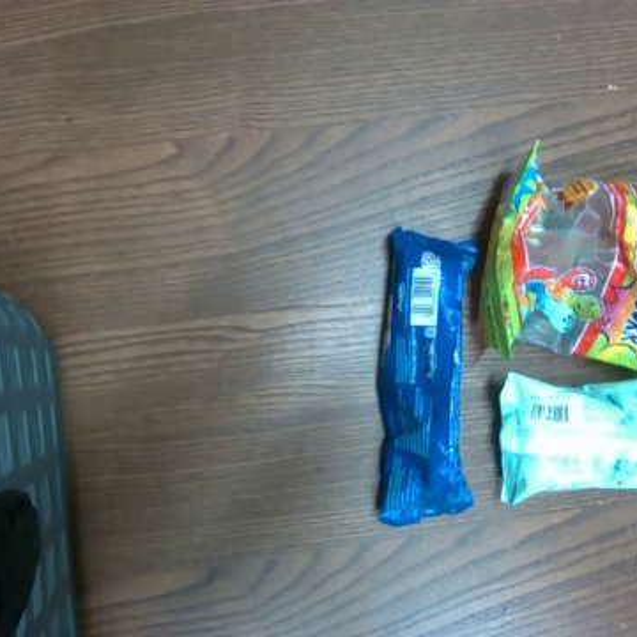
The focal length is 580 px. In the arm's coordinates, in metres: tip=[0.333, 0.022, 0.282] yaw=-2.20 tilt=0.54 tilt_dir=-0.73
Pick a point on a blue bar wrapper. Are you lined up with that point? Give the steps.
Blue bar wrapper: at (427, 492)
Where the gripper would land: (304, 407)
Gap right in the picture ≈ 0.076 m
Gap up in the picture ≈ -0.050 m
Picture right, in the arm's axes = (cos(yaw), sin(yaw)) = (cos(-2.20), sin(-2.20)) = (-0.589, -0.808)
Picture up, in the arm's axes = (-sin(yaw), cos(yaw)) = (0.808, -0.589)
Move = gap right × picture right + gap up × picture up = 0.076 × (-0.589, -0.808) + (-0.050) × (0.808, -0.589) = (-0.085, -0.032) m
Goal = tip + move = (0.333, 0.022) + (-0.085, -0.032) = (0.248, -0.010) m
Length of the move = √((-0.085)² + (-0.032)²) = 0.091 m
Lined up (within 0.02 m)? 0.091 ≥ 0.02, so no
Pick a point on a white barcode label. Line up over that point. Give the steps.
White barcode label: at (423, 275)
Where the gripper would land: (304, 407)
Gap right in the picture ≈ 0.073 m
Gap up in the picture ≈ 0.085 m
Picture right, in the arm's axes = (cos(yaw), sin(yaw)) = (cos(-2.20), sin(-2.20)) = (-0.589, -0.808)
Picture up, in the arm's axes = (-sin(yaw), cos(yaw)) = (0.808, -0.589)
Move = gap right × picture right + gap up × picture up = 0.073 × (-0.589, -0.808) + 0.085 × (0.808, -0.589) = (0.026, -0.109) m
Goal = tip + move = (0.333, 0.022) + (0.026, -0.109) = (0.359, -0.087) m
Length of the move = √(0.026² + (-0.109)²) = 0.112 m
Lined up already (within 0.02 m)? 0.112 ≥ 0.02, so no
